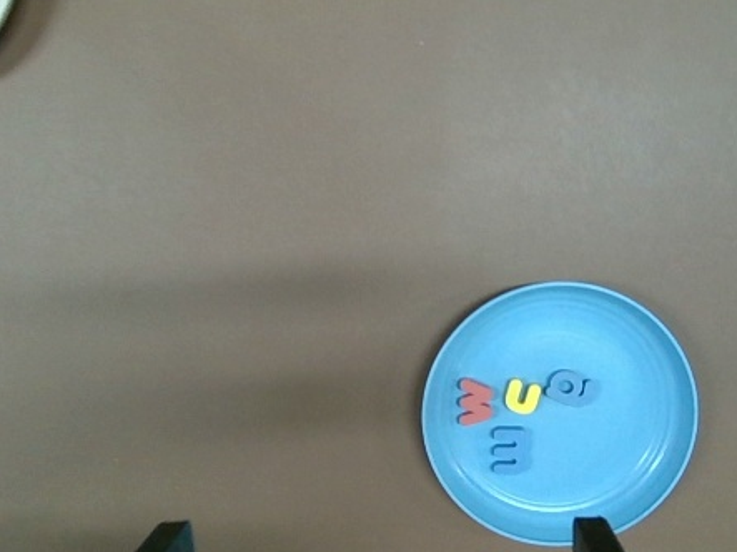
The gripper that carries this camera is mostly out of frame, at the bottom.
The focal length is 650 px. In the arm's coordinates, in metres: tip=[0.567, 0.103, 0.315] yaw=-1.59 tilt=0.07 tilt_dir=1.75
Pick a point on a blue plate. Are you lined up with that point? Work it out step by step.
Blue plate: pixel (559, 414)
Going straight down, the gripper lands at: (438, 317)
Gap right in the picture ≈ 0.090 m
Gap up in the picture ≈ -0.073 m
Picture right, in the arm's axes = (cos(yaw), sin(yaw)) = (cos(-1.59), sin(-1.59)) = (-0.019, -1.000)
Picture up, in the arm's axes = (-sin(yaw), cos(yaw)) = (1.000, -0.019)
Move = gap right × picture right + gap up × picture up = 0.090 × (-0.019, -1.000) + (-0.073) × (1.000, -0.019) = (-0.075, -0.089) m
Target = tip + move = (0.567, 0.103) + (-0.075, -0.089) = (0.492, 0.014) m
Length of the move = √((-0.075)² + (-0.089)²) = 0.116 m
Lined up (within 0.02 m)? 0.116 ≥ 0.02, so no
